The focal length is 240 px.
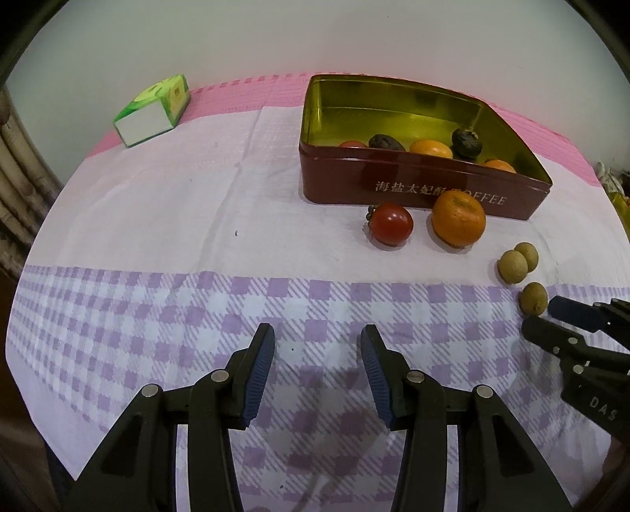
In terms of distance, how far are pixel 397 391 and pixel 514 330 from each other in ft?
0.421

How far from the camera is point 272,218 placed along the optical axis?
175 mm

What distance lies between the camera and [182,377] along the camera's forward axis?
0.120m

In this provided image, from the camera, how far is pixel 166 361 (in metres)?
0.124

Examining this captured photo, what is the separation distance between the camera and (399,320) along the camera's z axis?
5.32 inches

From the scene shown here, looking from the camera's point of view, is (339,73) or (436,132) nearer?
(436,132)

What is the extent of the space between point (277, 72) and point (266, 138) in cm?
24.5

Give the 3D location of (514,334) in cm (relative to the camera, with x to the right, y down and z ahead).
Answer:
(14.3, 5.1, 12.3)

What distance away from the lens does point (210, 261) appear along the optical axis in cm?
15.9

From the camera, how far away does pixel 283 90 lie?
301mm

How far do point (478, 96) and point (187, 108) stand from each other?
1.812ft

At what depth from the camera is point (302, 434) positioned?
106mm

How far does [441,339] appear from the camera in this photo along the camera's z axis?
0.420ft

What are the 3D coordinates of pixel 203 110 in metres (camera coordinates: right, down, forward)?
(-0.176, -0.240, 0.294)

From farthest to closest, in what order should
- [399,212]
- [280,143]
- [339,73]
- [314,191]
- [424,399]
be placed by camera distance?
[339,73] > [280,143] > [314,191] > [399,212] > [424,399]

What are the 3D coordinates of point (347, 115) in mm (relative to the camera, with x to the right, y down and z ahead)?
(38, -177, 249)

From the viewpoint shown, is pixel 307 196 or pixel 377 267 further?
pixel 307 196

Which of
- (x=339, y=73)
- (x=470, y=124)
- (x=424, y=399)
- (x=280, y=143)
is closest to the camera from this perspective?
(x=424, y=399)

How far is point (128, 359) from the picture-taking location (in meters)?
0.123

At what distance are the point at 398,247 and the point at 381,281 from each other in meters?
0.030

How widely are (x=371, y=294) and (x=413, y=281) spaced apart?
0.030m

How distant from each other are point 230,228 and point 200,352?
0.092 m

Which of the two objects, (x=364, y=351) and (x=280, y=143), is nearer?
(x=364, y=351)
